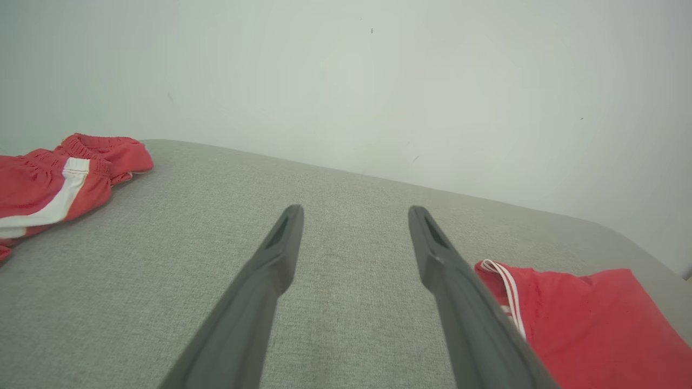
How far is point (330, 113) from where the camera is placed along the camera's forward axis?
1.984 feet

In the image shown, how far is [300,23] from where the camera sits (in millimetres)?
523

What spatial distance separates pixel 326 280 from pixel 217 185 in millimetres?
195

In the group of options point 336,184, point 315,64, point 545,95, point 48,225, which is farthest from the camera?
point 545,95

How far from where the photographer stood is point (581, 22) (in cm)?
54.7

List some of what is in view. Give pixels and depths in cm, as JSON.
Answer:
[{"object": "crumpled garment", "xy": [60, 178], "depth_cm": 24.6}]

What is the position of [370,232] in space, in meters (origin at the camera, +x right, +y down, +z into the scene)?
(0.029, 0.054, 0.310)

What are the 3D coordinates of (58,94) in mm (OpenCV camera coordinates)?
(-637, -204, 555)

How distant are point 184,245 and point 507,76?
68.9cm

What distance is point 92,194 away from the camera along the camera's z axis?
0.823 ft

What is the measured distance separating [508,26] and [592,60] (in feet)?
0.764

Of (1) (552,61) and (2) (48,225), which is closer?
(2) (48,225)

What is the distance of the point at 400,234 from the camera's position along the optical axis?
0.318 m

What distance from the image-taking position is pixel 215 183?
0.339 m

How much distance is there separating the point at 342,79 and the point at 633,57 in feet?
2.255

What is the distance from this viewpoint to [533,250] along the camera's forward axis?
358 millimetres

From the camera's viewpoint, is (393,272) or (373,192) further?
(373,192)

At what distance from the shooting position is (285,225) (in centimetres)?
9.4
